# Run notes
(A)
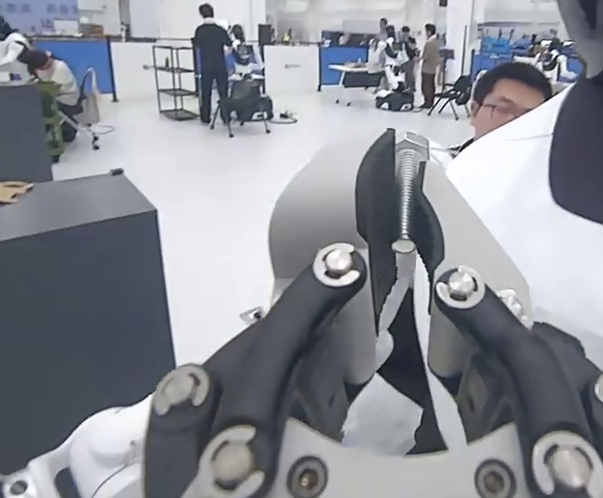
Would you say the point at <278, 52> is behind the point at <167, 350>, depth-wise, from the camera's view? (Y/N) Y
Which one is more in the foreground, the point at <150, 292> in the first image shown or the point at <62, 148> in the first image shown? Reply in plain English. The point at <150, 292> in the first image shown, it seems.
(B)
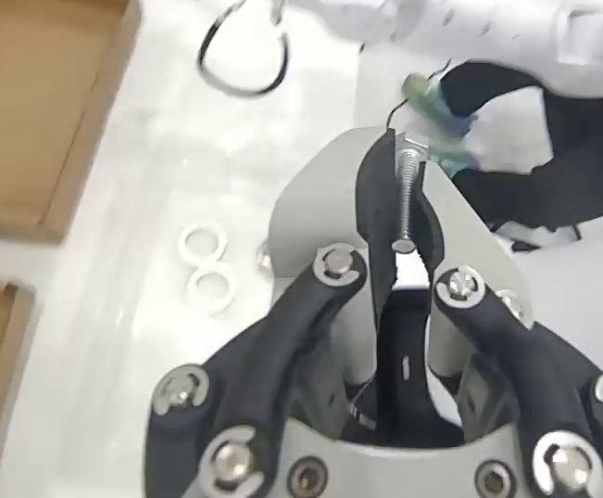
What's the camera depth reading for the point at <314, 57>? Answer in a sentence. It's 0.63 m away.
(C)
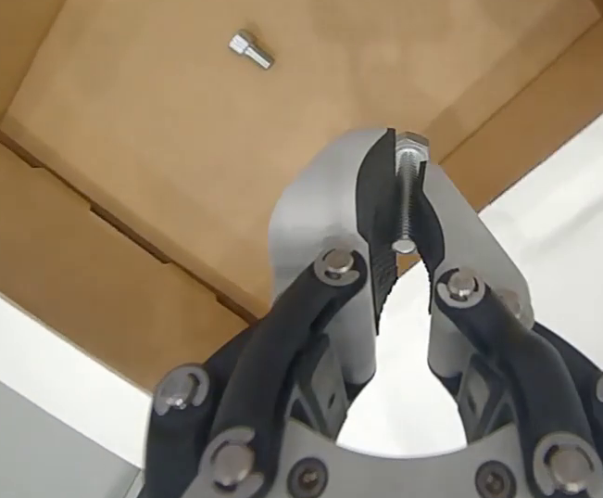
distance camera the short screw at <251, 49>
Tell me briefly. Maybe 0.22 m.
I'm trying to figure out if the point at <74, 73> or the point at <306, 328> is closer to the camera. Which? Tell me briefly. Closer: the point at <306, 328>
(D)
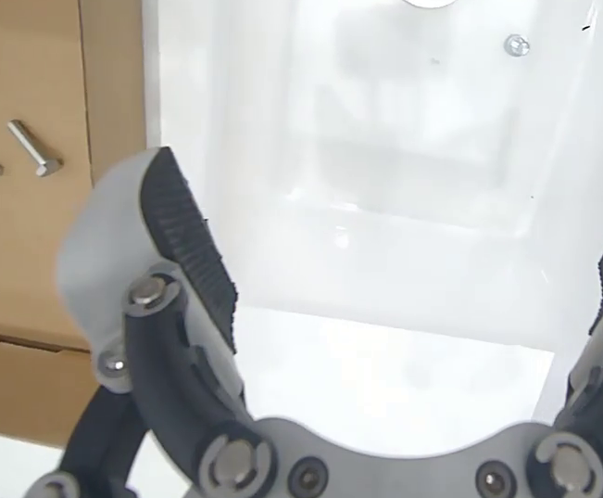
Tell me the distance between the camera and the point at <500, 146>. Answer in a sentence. The depth is 0.26 m.
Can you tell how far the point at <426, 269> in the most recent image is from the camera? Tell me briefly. 0.31 m.
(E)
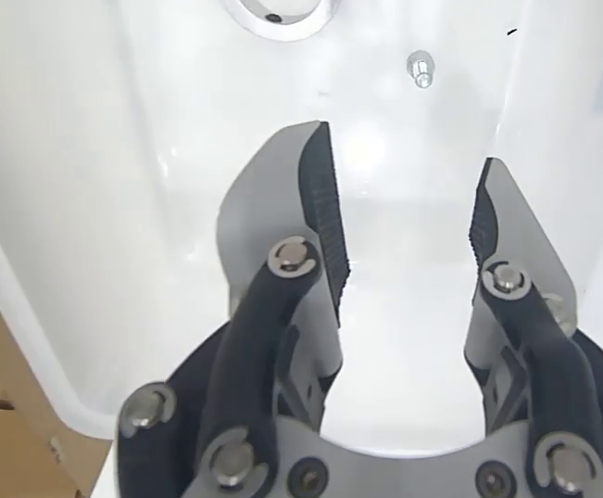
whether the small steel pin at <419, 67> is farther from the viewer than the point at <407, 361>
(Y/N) N
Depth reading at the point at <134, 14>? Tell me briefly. 0.19 m, roughly.
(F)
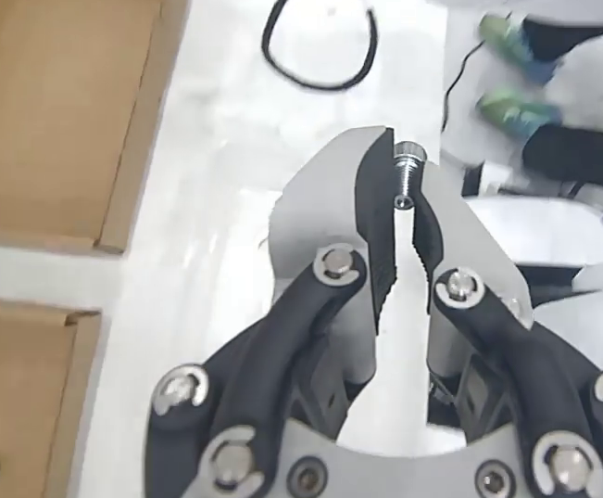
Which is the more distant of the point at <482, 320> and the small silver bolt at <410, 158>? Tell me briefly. Probably the small silver bolt at <410, 158>.
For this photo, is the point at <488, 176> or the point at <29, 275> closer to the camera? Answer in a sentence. The nearer one is the point at <29, 275>.
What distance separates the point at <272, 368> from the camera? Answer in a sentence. It's 0.08 m away.
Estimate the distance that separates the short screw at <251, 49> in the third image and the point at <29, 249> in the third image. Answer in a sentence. My estimate is 0.17 m.
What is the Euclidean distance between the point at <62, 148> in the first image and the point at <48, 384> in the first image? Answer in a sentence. They're about 3.73 m apart.
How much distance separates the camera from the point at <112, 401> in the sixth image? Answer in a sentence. I'd say 0.44 m.
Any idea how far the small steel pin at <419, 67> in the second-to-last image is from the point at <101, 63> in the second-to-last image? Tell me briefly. Close to 0.15 m.
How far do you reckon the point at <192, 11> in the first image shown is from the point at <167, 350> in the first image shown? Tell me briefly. Approximately 7.33 m.
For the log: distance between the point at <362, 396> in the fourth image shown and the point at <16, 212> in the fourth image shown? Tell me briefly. Close to 0.29 m.
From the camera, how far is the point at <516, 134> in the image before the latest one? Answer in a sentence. The camera is 0.20 m from the point at <516, 134> in the image before the latest one.
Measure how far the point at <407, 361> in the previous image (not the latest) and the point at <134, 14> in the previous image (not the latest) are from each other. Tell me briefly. Around 0.27 m.
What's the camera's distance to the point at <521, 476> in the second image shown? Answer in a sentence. The point at <521, 476> in the second image shown sits about 0.06 m away.
